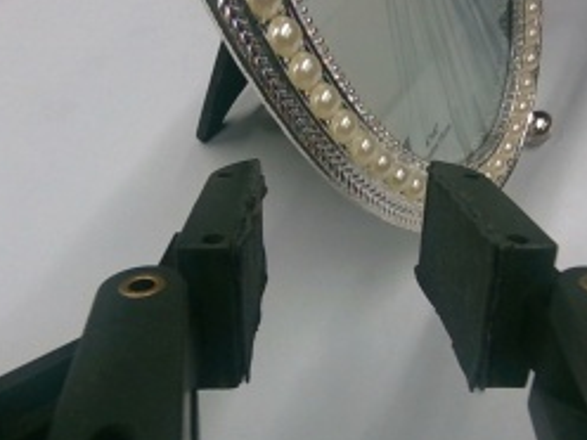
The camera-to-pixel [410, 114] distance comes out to 0.135 m.
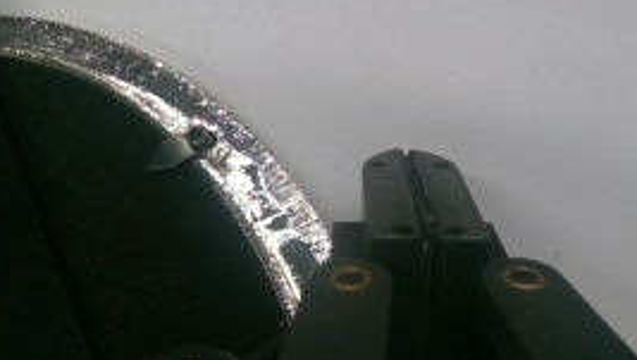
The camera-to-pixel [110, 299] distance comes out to 0.094 m.
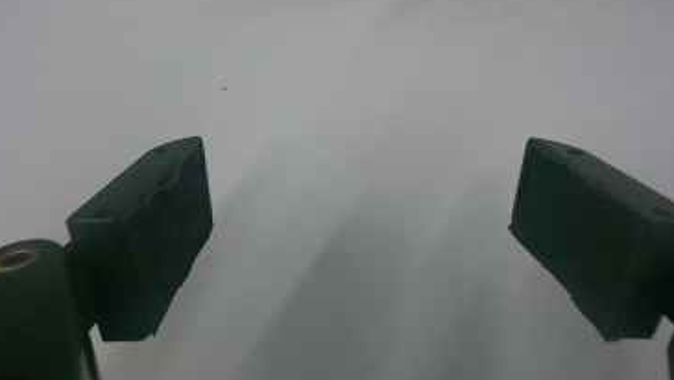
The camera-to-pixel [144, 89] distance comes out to 0.178 m.
